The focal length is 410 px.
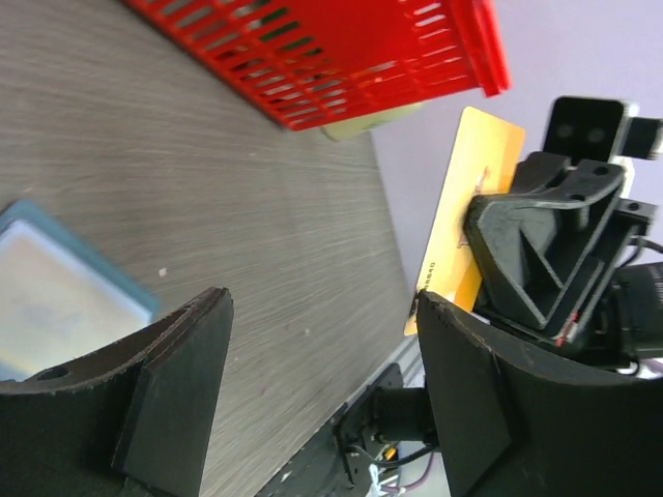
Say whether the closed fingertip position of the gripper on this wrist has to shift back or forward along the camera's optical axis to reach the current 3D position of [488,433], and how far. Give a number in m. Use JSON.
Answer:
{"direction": "back", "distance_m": 0.065}

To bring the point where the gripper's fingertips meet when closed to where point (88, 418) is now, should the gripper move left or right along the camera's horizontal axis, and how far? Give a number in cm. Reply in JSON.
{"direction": "left", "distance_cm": 3.3}

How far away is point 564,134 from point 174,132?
0.286 m

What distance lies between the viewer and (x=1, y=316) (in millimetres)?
192

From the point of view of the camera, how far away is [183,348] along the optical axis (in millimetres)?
100

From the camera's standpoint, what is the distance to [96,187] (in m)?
0.260

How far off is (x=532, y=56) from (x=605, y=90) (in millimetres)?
120

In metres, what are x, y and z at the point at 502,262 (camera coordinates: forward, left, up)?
(0.172, -0.072, -0.005)

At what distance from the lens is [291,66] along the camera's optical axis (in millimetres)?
367

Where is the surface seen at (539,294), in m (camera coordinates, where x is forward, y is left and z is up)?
(0.197, -0.100, -0.021)

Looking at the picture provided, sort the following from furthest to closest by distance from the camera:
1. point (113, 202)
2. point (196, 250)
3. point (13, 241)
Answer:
point (196, 250) → point (113, 202) → point (13, 241)

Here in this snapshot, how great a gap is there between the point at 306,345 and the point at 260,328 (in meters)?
0.074

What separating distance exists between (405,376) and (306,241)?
0.989ft

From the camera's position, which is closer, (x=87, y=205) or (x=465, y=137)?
(x=465, y=137)

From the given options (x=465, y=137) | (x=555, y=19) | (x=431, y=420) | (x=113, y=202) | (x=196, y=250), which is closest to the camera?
(x=465, y=137)

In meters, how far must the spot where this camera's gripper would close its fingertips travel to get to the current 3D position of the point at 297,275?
0.295

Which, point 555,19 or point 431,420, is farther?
point 555,19

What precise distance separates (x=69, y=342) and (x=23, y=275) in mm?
41

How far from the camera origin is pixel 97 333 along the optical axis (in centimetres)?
23.0

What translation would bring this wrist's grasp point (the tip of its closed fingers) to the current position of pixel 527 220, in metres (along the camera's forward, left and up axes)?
(0.028, -0.089, 0.032)

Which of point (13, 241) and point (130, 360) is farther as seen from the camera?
point (13, 241)

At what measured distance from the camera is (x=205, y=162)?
352mm

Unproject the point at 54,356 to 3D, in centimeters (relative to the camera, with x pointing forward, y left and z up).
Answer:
(20.8, 14.4, -5.5)

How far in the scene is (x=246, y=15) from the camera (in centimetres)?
31.2

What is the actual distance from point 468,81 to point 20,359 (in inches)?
15.40

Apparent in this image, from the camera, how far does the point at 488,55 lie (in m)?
0.332

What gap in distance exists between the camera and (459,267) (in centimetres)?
17.0
